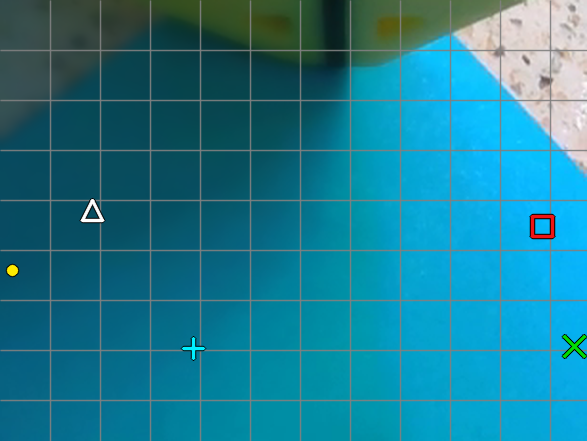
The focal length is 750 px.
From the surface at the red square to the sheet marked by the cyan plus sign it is 53 mm.
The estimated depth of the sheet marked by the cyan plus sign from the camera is 73 mm.
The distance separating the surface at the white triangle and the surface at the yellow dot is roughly 10 mm.
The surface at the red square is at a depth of 100 mm.
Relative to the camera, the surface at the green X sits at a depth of 95 mm.
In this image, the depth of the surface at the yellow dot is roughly 69 mm.
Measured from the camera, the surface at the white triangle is 75 mm away.
